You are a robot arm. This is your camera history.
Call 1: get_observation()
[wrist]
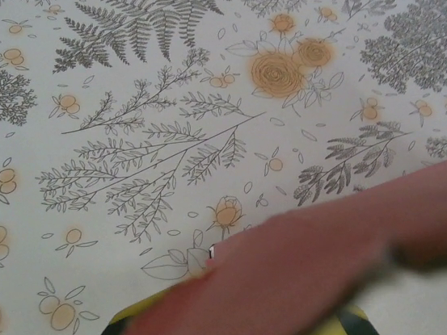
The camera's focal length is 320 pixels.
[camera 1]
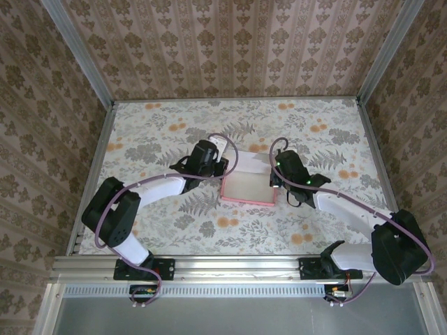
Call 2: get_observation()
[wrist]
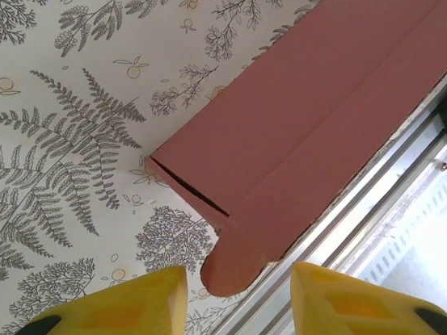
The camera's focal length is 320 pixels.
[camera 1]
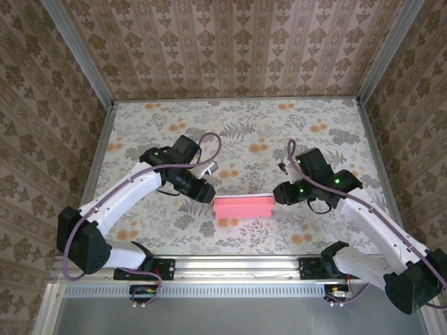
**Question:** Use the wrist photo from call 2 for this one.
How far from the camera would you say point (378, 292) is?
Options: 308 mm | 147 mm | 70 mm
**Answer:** 70 mm

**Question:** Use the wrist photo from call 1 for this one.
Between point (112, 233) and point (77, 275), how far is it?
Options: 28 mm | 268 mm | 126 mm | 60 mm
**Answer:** 28 mm

